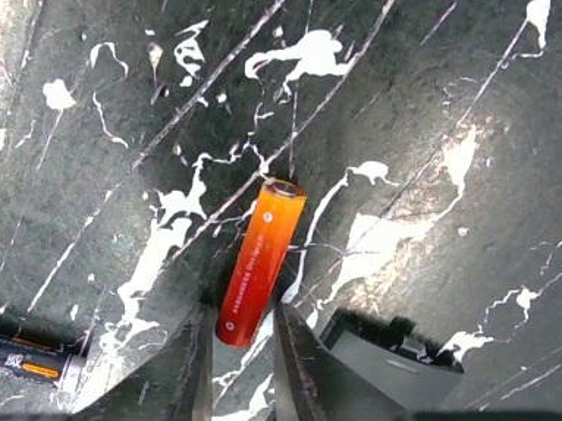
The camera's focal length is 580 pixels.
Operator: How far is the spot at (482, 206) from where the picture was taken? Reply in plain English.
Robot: It's about 14.0 cm away.
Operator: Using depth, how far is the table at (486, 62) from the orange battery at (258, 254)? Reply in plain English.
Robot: 6.4 cm or so.
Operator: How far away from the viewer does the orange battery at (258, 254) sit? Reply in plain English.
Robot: 13.2 cm.
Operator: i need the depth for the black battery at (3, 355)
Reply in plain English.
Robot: Estimated at 14.2 cm.
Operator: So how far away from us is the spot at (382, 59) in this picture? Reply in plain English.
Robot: Estimated at 12.4 cm.
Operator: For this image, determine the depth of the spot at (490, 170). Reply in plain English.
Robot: It's about 13.6 cm away.
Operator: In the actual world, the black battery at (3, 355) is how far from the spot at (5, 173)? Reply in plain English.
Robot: About 4.8 cm.
